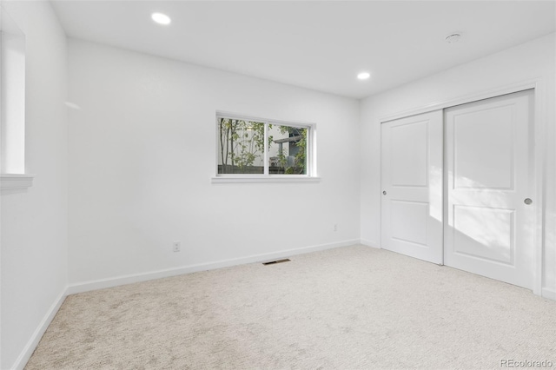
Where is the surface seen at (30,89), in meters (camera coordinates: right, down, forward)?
(-1.62, -0.62, 1.77)

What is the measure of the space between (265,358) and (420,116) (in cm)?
348

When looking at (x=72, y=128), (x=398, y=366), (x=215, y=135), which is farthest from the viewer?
(x=215, y=135)

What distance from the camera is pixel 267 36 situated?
2576mm

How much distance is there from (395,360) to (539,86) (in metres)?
2.84

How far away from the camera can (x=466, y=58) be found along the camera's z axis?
3.03 meters

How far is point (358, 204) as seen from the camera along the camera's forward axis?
459 centimetres

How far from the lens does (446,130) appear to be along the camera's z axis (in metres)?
3.40

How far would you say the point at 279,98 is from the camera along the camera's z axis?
12.5ft

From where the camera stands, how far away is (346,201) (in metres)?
4.45

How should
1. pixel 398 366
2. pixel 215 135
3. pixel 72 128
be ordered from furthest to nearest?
pixel 215 135 > pixel 72 128 > pixel 398 366

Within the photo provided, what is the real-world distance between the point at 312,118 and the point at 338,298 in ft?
8.58

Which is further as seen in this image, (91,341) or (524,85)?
(524,85)

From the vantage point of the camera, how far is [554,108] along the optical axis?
248 cm

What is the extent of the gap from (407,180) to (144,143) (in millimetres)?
3449

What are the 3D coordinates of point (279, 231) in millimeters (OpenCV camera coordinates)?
(18, 657, 3816)

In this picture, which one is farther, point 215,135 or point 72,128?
point 215,135

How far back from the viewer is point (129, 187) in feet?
9.32

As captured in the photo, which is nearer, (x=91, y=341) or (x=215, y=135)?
(x=91, y=341)

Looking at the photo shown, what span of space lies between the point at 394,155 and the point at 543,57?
6.01ft

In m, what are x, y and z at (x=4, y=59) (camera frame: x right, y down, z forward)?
(-1.65, -0.76, 1.63)

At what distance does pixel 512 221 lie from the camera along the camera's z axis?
282 cm

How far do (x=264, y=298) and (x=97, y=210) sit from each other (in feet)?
6.11
